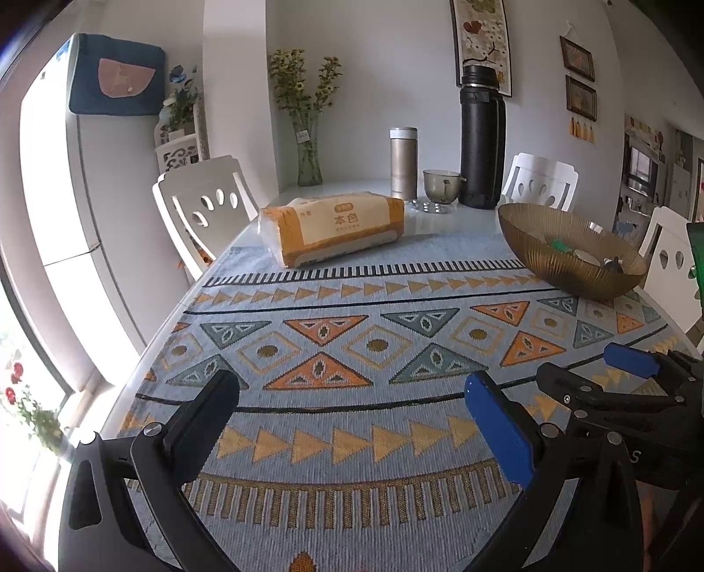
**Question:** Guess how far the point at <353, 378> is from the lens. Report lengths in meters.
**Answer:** Roughly 0.203 m.

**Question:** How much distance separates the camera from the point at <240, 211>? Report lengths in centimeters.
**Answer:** Roughly 73.9 cm.

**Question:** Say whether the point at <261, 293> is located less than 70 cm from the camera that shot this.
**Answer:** Yep.

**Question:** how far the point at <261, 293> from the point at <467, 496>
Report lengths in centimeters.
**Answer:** Roughly 28.9 cm.

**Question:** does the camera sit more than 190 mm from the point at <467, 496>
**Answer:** Nope.

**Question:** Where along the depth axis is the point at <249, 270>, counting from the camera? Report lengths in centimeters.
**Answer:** Roughly 36.3 cm.

